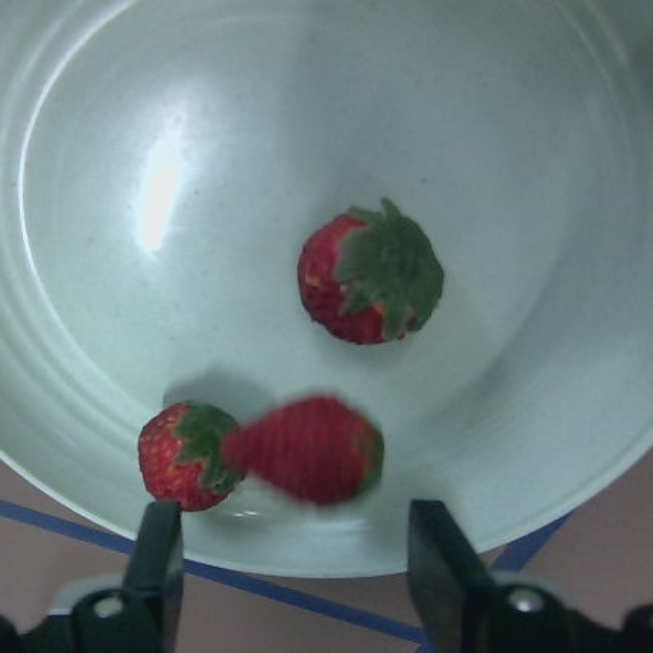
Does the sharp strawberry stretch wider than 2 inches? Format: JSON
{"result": false}

